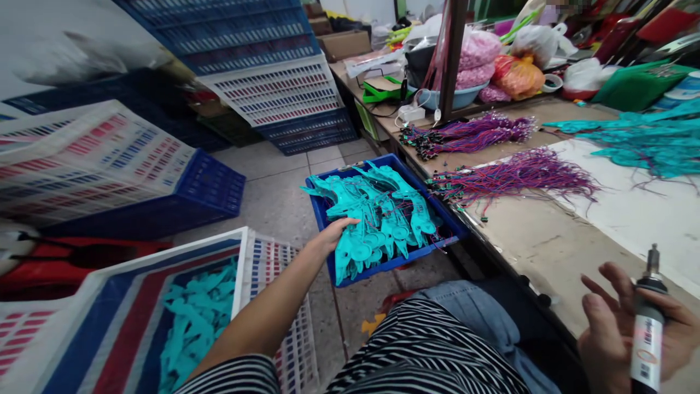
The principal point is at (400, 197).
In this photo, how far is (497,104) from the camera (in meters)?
0.673

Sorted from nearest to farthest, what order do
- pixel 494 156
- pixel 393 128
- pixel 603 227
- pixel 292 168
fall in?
pixel 603 227, pixel 494 156, pixel 393 128, pixel 292 168

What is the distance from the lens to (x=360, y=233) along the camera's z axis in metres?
0.387

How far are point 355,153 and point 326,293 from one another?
4.655 ft

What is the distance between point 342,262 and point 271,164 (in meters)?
1.956

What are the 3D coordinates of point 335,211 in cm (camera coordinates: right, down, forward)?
(-16.7, 4.8, 44.3)

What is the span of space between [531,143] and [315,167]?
5.233ft

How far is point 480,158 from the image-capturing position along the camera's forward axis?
509 mm

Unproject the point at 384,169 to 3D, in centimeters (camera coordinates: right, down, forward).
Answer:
(-5.8, -13.3, 62.8)

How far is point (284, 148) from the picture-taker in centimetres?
168.2

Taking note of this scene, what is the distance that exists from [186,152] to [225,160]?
0.717 m

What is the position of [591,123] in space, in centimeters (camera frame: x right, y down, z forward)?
(59.6, -30.4, 54.0)

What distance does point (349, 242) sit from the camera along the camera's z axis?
1.236ft

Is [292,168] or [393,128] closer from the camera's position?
[393,128]

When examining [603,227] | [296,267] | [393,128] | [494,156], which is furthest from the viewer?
[393,128]

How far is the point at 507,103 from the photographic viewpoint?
675 millimetres

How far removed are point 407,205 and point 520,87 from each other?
65.7cm

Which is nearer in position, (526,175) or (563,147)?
(526,175)

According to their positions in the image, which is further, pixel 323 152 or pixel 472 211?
pixel 323 152

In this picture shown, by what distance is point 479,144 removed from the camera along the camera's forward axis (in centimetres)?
51.9

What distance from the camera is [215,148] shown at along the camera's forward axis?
1.807m

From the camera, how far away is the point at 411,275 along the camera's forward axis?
945 mm

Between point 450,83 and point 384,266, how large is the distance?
27.78 inches
